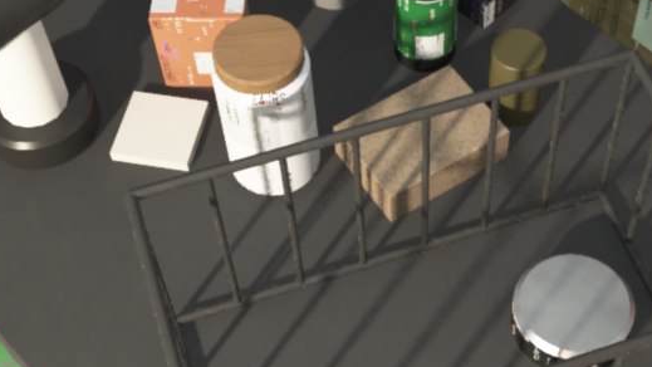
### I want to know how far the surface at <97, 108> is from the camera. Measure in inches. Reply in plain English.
Looks like 38.9 inches.

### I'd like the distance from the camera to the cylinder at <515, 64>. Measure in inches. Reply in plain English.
Its depth is about 36.1 inches.

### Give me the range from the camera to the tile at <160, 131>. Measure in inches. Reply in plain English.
I'd say 38.6 inches.

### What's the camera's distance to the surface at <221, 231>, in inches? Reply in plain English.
Roughly 31.9 inches from the viewpoint.

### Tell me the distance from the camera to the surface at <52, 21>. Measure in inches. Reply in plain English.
Depth: 42.0 inches.

